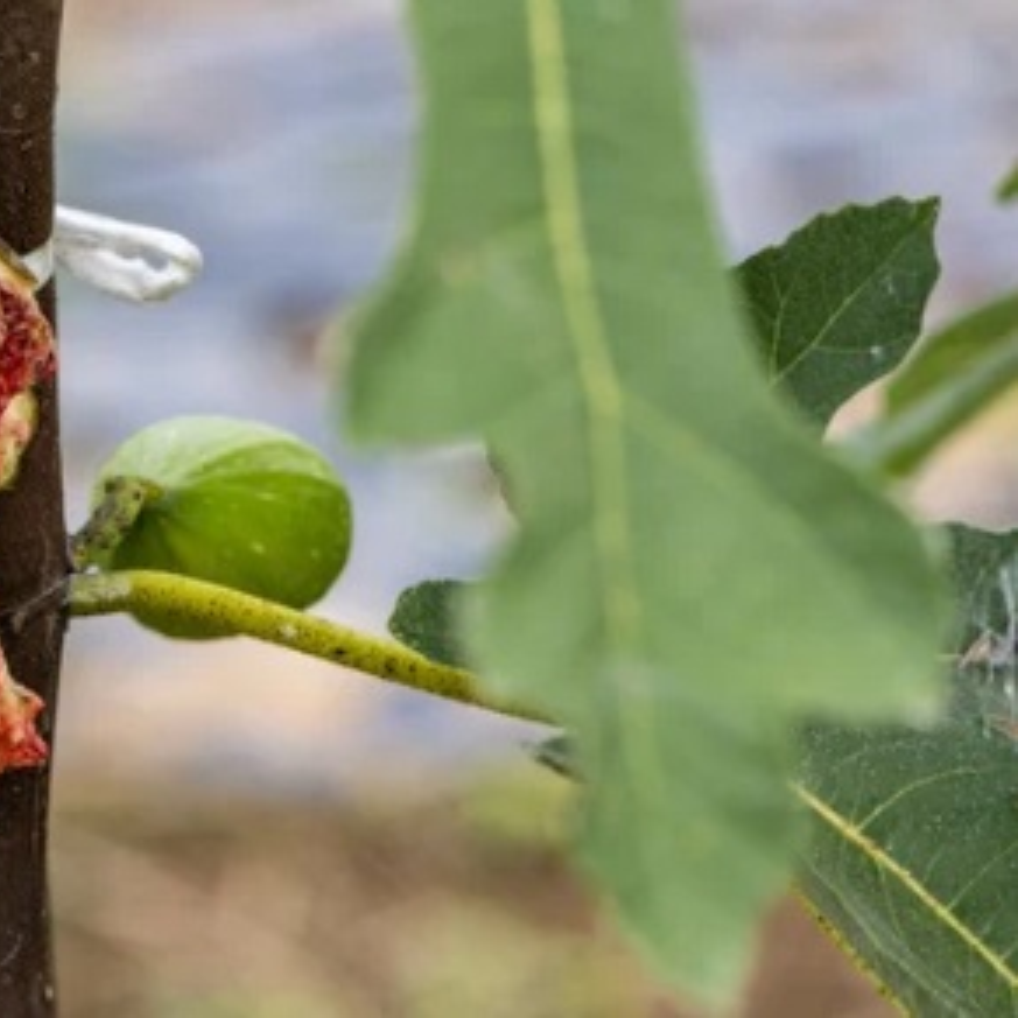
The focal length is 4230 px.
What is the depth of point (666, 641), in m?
0.496
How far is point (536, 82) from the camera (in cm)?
52.5
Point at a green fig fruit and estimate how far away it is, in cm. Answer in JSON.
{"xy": [229, 512], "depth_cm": 72.8}
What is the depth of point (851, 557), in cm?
50.0
